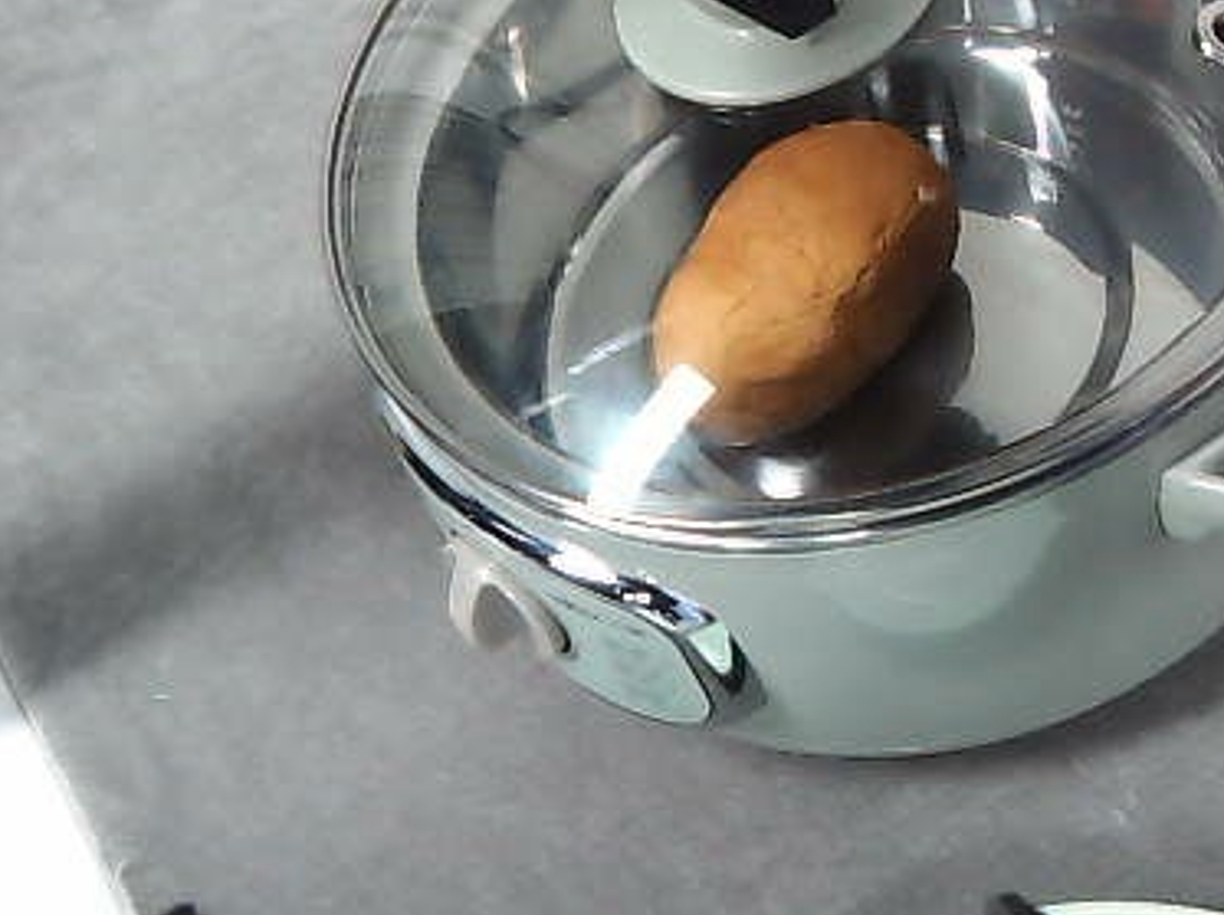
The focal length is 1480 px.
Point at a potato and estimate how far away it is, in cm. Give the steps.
Position in the image: (818, 257)
Endpoints: (704, 374), (927, 152)
Apparent size = sqrt((927 - 704)**2 + (374 - 152)**2) = 315 px
Real size ~ 8.0 cm
Depth = focal length * real size / apparent size = 1480 * 8.0 / 315 = 37.6 cm
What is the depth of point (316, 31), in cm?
61.4
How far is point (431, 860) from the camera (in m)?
0.434
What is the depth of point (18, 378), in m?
0.577
